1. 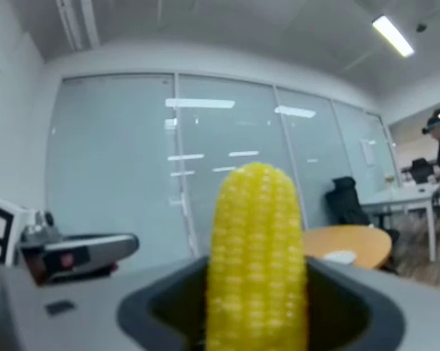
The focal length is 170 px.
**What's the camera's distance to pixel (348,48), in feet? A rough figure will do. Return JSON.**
{"estimate_ft": 7}

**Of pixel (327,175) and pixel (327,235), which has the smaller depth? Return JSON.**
{"estimate": "pixel (327,235)"}

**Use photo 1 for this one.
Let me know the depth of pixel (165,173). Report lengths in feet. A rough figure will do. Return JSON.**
{"estimate_ft": 4}

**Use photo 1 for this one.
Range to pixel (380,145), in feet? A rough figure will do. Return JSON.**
{"estimate_ft": 8}

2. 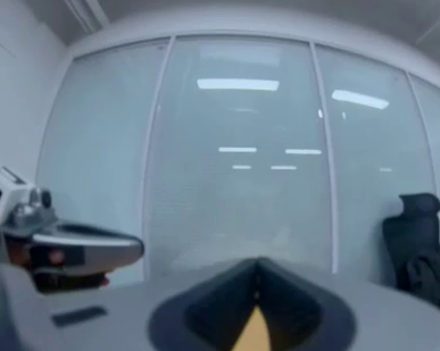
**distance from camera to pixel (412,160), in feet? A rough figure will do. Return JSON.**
{"estimate_ft": 3}

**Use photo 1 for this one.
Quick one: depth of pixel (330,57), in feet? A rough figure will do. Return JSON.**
{"estimate_ft": 8}

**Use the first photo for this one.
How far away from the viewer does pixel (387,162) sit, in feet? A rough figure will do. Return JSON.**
{"estimate_ft": 8}

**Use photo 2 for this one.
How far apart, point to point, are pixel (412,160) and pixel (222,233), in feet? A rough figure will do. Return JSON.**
{"estimate_ft": 5}

